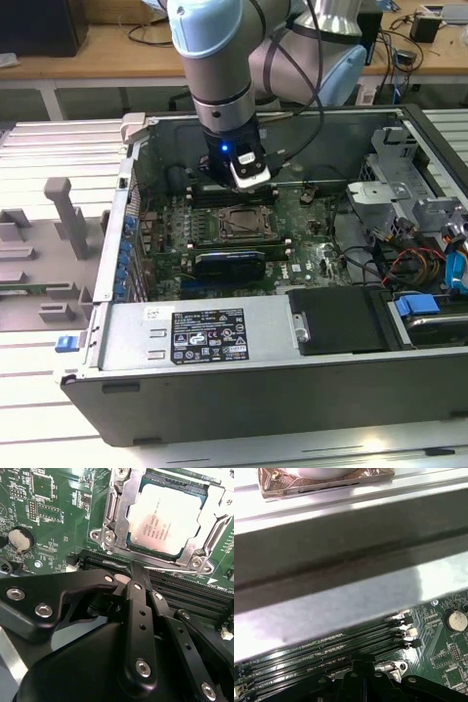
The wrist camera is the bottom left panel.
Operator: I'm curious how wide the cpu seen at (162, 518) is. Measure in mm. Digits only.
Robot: 49
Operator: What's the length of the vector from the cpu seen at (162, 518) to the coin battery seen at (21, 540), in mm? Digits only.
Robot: 122
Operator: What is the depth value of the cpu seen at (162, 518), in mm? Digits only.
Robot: 133
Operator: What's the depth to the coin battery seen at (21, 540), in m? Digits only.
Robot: 0.169
